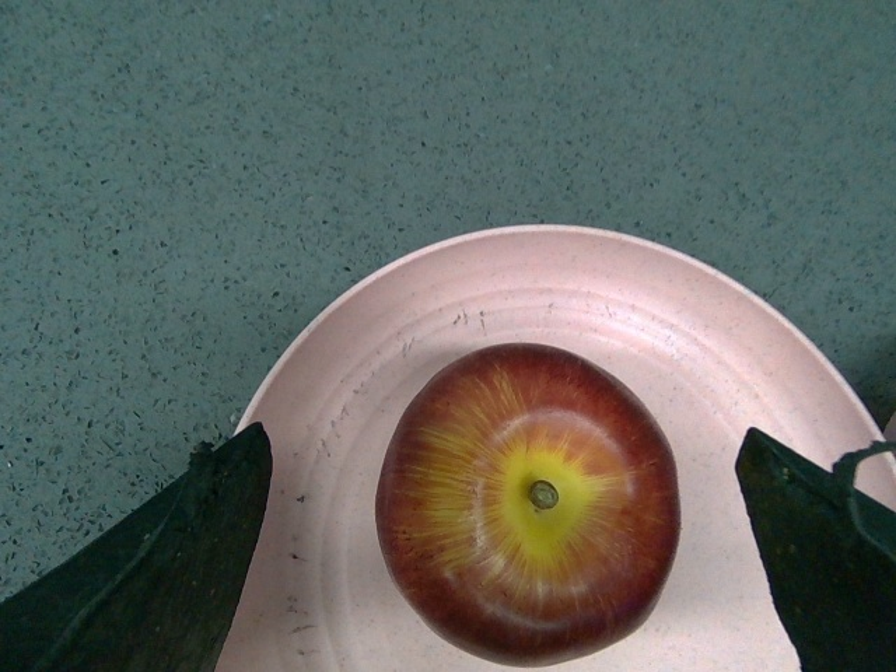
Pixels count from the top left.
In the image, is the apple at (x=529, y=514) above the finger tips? No.
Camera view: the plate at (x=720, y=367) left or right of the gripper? Right.
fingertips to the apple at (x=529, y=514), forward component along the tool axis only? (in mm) 8 mm.
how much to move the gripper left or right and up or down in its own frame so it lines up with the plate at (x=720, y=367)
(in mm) 92 mm to the right; 45 mm down.
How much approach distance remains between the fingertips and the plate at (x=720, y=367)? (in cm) 9.7 cm.
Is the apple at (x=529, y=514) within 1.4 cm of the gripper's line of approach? No.
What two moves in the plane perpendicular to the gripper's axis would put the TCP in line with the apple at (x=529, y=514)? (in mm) 8 mm to the right; 26 mm down.
